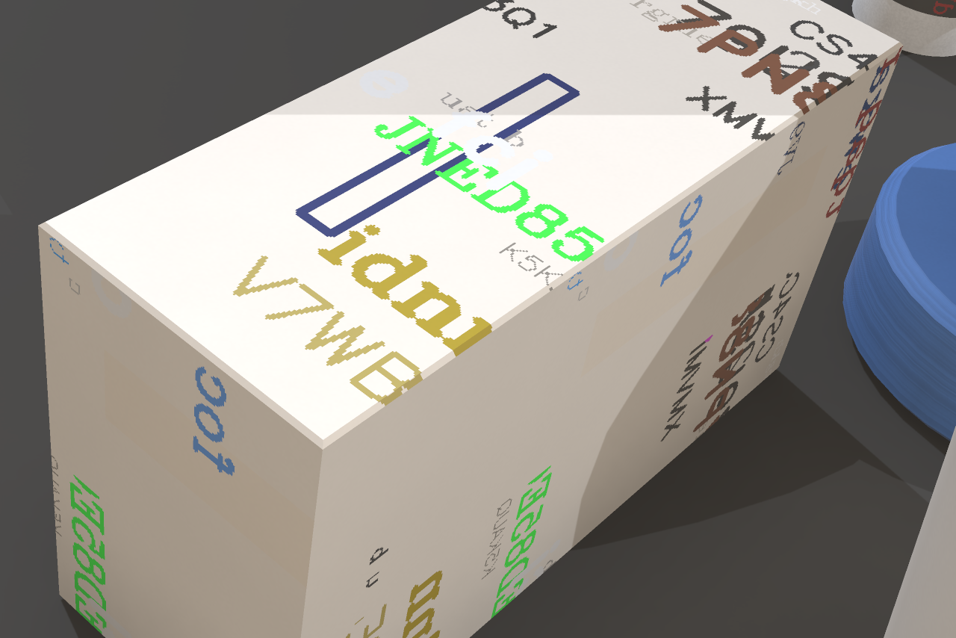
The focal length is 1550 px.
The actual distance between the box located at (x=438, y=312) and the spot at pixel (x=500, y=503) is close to 0.06 meters.
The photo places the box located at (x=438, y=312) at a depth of 0.24 meters.
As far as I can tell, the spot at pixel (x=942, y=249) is 0.38 meters from the camera.
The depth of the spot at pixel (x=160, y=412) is 0.24 meters.
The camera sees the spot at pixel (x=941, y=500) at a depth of 0.24 meters.
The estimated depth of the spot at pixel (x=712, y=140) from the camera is 0.29 meters.
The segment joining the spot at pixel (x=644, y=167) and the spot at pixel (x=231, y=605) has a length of 0.11 meters.
